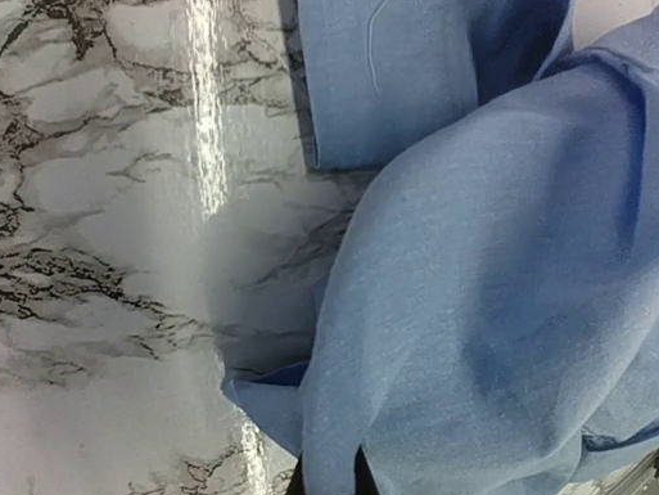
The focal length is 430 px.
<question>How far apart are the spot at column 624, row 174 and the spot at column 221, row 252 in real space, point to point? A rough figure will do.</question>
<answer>The spot at column 221, row 252 lies at a distance from the spot at column 624, row 174 of about 124 mm.</answer>
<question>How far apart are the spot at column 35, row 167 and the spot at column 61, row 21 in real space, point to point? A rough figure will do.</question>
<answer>The spot at column 61, row 21 lies at a distance from the spot at column 35, row 167 of about 43 mm.</answer>
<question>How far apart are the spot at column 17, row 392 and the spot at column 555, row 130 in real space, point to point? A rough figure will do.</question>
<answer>The spot at column 555, row 130 lies at a distance from the spot at column 17, row 392 of about 186 mm.</answer>
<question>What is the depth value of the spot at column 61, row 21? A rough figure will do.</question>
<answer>The distance from the camera to the spot at column 61, row 21 is 96 mm.</answer>
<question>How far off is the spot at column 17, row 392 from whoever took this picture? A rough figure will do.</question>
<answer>In this image, the depth of the spot at column 17, row 392 is roughly 112 mm.</answer>
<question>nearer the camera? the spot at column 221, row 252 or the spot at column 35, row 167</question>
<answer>Comparing how far the spot at column 221, row 252 and the spot at column 35, row 167 are from the camera, the nearer is the spot at column 35, row 167.</answer>
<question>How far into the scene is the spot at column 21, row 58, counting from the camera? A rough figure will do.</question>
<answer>The spot at column 21, row 58 sits 94 mm from the camera.</answer>
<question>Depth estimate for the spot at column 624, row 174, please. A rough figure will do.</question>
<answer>The z-distance from the camera to the spot at column 624, row 174 is 105 mm.</answer>
